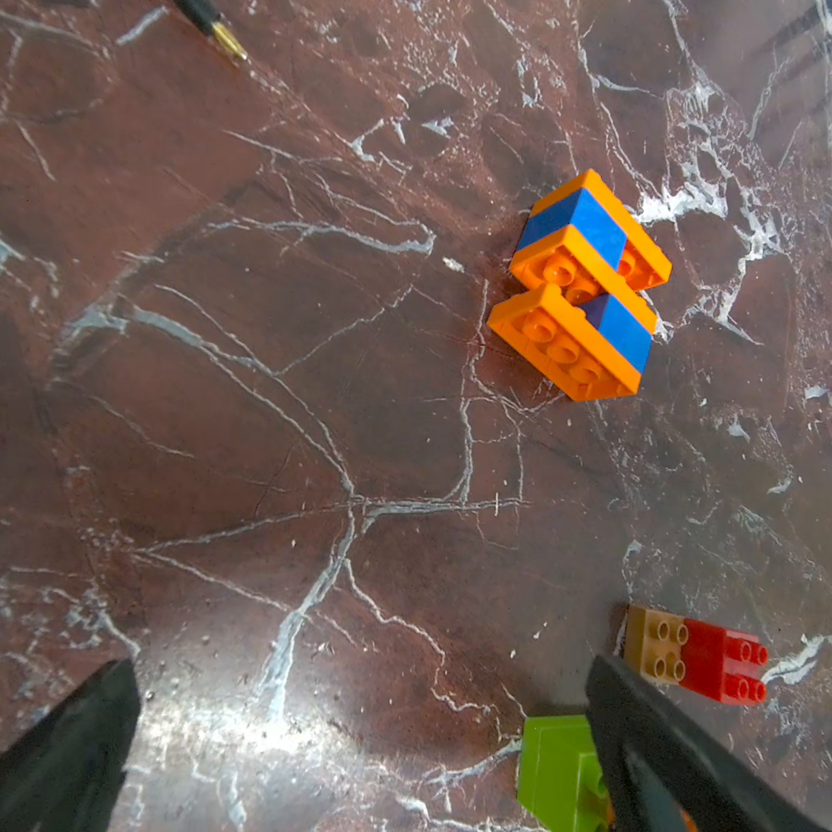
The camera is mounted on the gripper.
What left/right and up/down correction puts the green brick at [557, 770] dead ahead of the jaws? 3.1 inches to the right and 4.5 inches down
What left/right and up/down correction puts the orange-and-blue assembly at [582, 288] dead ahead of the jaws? 3.9 inches to the right and 1.6 inches up
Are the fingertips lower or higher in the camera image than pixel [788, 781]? higher
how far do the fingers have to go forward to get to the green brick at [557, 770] 1.7 inches
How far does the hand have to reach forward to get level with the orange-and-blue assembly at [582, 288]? 5.8 inches
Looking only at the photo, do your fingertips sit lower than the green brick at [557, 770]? no
